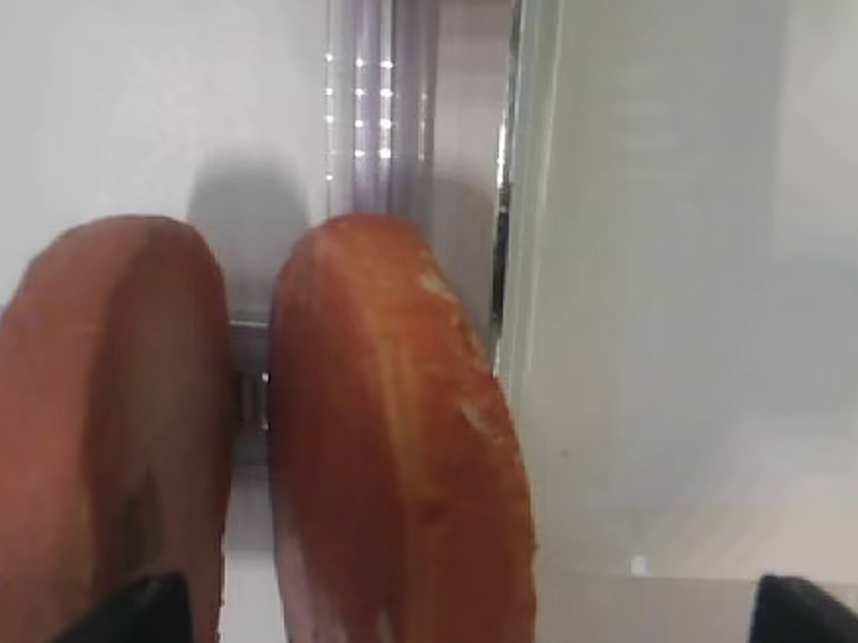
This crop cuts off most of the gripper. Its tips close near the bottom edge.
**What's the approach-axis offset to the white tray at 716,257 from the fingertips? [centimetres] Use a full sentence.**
The axial distance from the jaws to the white tray at 716,257 is 10.4 centimetres.

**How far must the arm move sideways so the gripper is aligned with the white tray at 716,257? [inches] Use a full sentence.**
Laterally, the white tray at 716,257 lies away from the gripper tips by 2.2 inches right.

